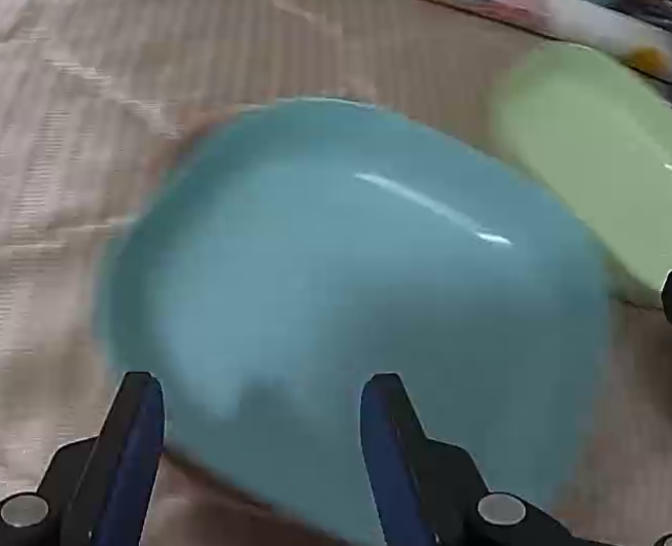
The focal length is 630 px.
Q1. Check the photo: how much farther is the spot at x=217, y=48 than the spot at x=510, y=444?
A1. about 7.2 centimeters

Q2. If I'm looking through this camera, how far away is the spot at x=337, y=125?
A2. about 22.0 centimeters

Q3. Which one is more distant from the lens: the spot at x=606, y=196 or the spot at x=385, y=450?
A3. the spot at x=606, y=196

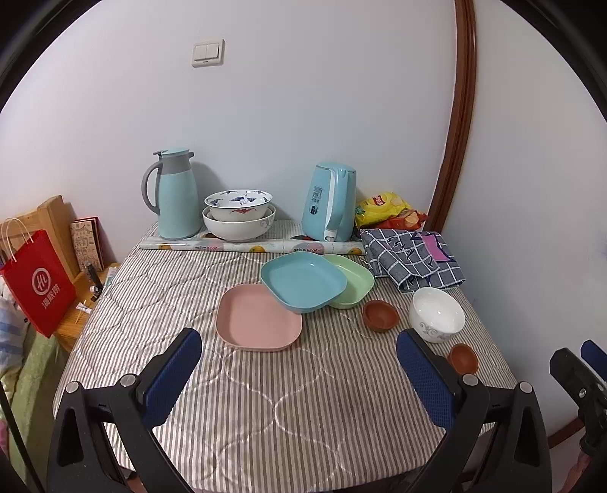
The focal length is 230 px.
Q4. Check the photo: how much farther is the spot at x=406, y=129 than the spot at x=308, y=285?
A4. about 15.9 centimeters

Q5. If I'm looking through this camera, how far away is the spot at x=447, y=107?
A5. about 53.9 centimeters

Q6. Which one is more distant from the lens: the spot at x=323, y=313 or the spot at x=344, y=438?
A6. the spot at x=323, y=313

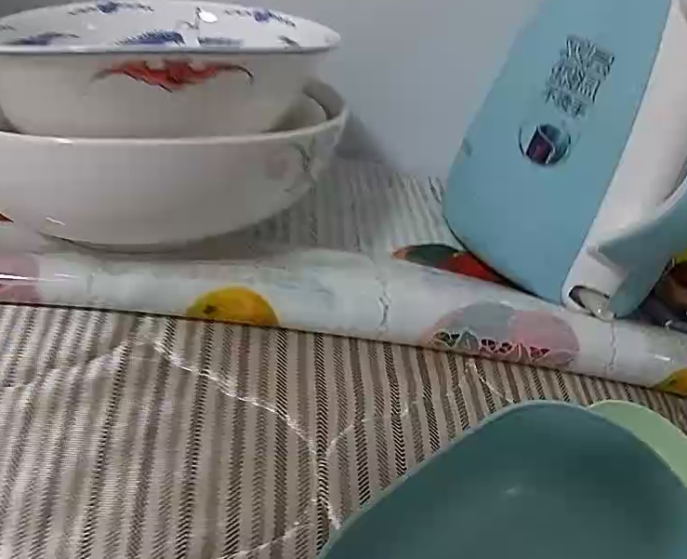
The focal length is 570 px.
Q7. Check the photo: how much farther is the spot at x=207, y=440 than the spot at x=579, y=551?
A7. about 4.8 centimeters

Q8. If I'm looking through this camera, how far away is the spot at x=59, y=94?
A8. about 19.4 centimeters

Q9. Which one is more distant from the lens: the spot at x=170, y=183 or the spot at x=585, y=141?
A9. the spot at x=585, y=141

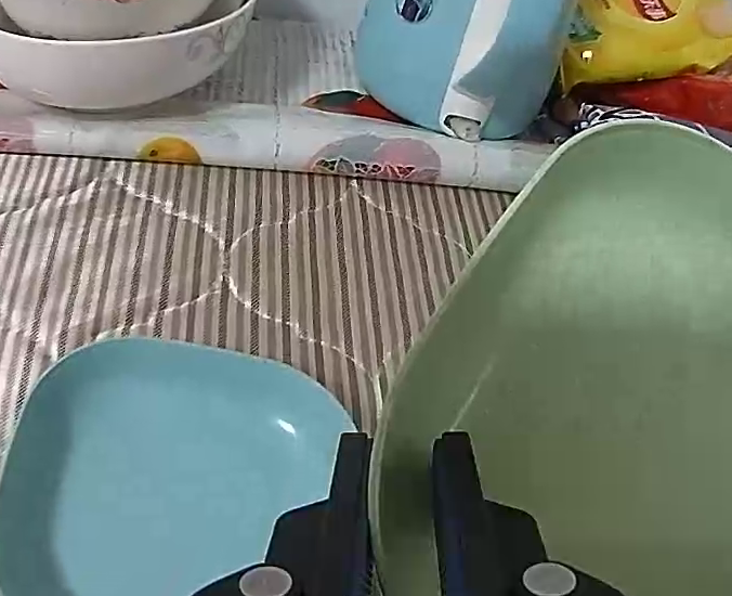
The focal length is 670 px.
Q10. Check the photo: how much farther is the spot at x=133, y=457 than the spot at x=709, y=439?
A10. about 12.0 centimeters

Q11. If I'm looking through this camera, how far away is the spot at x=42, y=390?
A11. about 25.6 centimeters

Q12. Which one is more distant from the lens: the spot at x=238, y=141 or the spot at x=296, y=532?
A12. the spot at x=238, y=141

